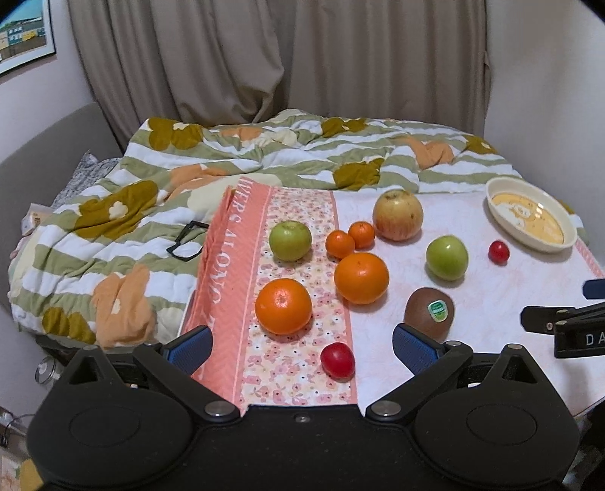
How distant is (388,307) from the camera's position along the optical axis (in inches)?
11.99

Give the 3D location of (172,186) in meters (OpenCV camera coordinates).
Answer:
(-0.439, -0.260, 0.858)

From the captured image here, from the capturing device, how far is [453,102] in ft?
4.112

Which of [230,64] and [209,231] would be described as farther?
[230,64]

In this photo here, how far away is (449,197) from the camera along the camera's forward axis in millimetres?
450

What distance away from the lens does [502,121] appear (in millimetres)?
1021

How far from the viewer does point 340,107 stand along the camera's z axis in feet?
4.476

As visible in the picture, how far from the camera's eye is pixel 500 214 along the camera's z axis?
35.5cm

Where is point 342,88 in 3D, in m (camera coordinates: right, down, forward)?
(0.205, -0.927, 1.282)

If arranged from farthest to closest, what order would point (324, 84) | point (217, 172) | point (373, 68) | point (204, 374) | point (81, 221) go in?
point (324, 84) > point (373, 68) > point (217, 172) > point (81, 221) > point (204, 374)

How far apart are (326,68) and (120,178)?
3.650 ft

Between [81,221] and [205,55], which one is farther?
[205,55]

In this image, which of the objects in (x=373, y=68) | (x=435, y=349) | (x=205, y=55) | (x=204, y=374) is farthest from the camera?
(x=373, y=68)

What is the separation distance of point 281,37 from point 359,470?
1504mm

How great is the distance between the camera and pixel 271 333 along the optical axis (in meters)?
0.294

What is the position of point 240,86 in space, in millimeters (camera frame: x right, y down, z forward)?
(-305, -862, 1152)

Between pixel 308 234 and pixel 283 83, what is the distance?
1246 mm

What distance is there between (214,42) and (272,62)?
1.010 feet

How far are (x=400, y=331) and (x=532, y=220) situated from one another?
462 millimetres

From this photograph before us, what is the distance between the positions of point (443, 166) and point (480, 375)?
1013mm

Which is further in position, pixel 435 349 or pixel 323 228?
pixel 323 228

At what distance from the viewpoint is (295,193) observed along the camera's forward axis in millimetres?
507

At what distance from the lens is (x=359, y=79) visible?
4.024 ft
